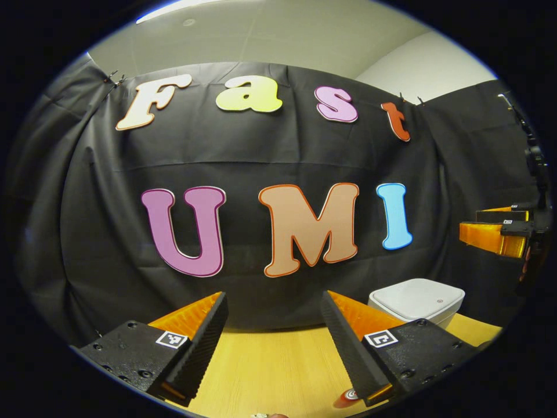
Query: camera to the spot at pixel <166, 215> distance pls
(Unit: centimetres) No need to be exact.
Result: around 49 cm
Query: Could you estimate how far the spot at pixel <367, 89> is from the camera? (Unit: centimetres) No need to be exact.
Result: around 58 cm
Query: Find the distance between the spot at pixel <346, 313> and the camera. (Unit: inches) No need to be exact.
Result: around 4 in
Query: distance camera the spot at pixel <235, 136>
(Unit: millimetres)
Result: around 522 mm
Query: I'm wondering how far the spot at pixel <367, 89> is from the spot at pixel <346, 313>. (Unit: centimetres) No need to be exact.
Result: around 89 cm
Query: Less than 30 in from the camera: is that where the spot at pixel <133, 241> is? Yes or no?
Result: yes
